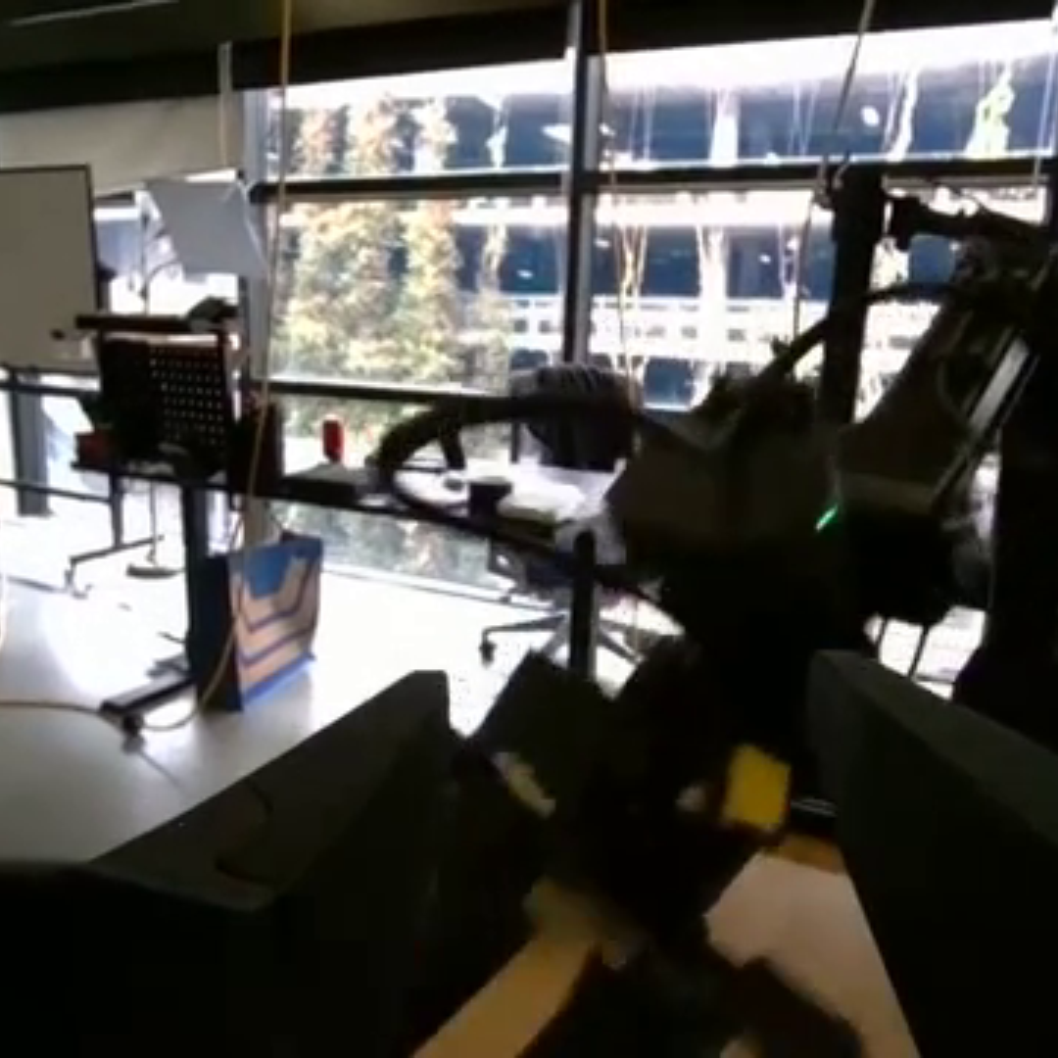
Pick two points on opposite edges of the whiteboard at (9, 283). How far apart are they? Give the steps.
Actual size ~ 72.1 cm
Endpoints: (3, 173), (15, 366)
Size in pixels = sqrt((15 - 3)**2 + (366 - 173)**2) = 193 px
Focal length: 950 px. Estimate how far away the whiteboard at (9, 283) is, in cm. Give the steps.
Distance from the camera = focal length * actual size / size in pixels = 950 * 72.1 / 193 = 354.9 cm
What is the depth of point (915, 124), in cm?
302.5
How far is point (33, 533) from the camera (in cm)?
485.7
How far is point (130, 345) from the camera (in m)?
2.559
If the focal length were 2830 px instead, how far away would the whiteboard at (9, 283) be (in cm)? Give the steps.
Distance from the camera = focal length * actual size / size in pixels = 2830 * 72.1 / 193 = 1057.2 cm
